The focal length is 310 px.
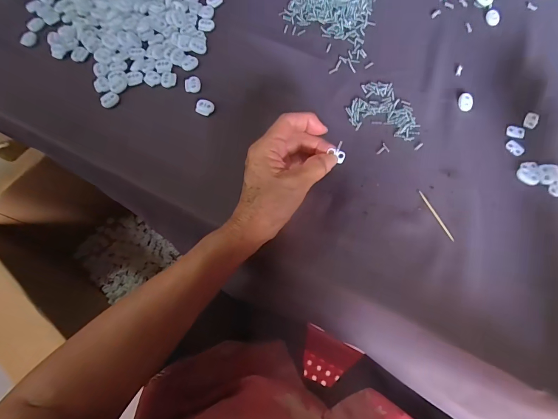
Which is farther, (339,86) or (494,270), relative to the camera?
(339,86)

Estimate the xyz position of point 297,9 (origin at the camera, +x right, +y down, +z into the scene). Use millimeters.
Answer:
(25, -280, 439)

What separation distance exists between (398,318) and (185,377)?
24.1cm

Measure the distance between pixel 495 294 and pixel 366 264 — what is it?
0.123 m

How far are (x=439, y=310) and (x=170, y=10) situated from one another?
50.3 cm

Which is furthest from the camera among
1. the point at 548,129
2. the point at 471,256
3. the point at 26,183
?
the point at 26,183

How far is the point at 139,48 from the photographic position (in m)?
0.426

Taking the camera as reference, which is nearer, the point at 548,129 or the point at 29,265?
the point at 548,129

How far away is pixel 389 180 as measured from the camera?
1.145ft

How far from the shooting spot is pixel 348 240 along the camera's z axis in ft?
1.066

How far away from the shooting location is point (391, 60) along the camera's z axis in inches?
15.93

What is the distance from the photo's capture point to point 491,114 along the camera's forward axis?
1.213 ft

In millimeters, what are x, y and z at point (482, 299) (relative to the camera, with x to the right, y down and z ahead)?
(193, 86, 298)

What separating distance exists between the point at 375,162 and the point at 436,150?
0.235ft

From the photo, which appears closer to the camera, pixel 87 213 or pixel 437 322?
pixel 437 322

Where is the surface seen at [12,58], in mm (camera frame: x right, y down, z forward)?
(-458, -260, 540)

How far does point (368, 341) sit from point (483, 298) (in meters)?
0.120

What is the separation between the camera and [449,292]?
301 mm

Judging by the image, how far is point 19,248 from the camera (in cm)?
64.3

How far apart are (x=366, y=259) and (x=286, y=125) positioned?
0.155 metres

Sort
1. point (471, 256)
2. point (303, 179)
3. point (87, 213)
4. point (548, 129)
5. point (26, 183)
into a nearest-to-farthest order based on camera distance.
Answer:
point (303, 179) → point (471, 256) → point (548, 129) → point (26, 183) → point (87, 213)

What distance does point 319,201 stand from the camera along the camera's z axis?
0.342 metres

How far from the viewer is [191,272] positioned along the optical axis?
0.281 m
